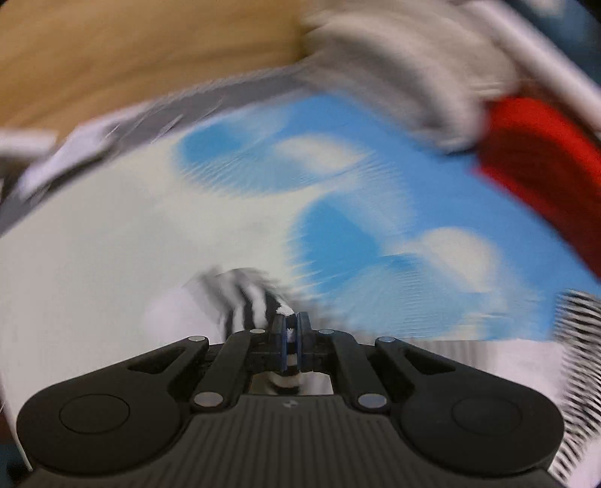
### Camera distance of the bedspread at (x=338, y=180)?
44.4 centimeters.

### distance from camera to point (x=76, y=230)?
31.7 centimeters.

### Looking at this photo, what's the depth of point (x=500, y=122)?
45.5 centimeters.

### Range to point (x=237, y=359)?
8.0 centimeters.

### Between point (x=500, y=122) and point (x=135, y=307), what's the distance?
76.2 centimeters.

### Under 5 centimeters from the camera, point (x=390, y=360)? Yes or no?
No.

